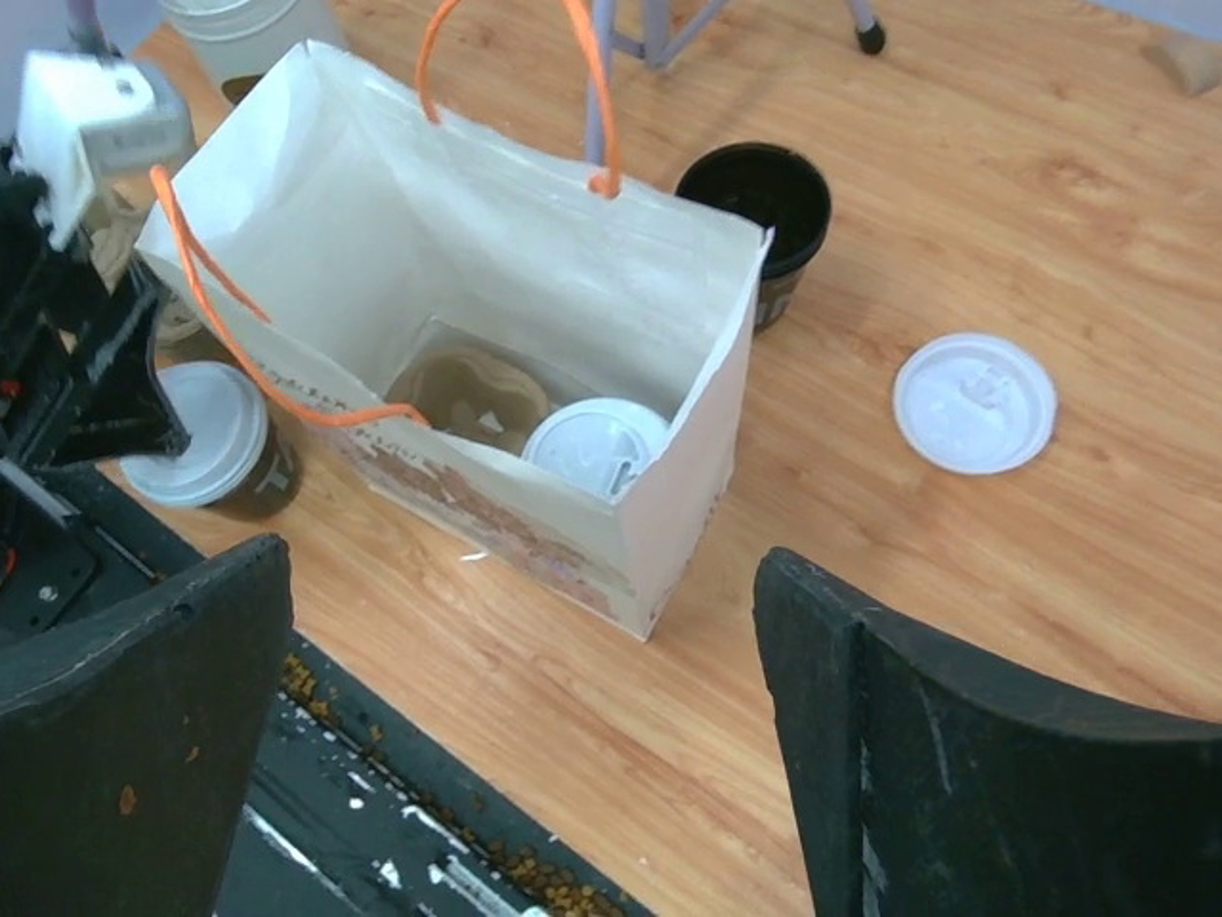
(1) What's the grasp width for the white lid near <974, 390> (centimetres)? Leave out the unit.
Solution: 9.4
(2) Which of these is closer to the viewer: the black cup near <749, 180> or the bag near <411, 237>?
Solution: bag
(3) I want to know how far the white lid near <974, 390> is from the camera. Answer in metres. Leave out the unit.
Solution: 0.511
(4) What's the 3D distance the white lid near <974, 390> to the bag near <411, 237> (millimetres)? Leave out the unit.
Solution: 356
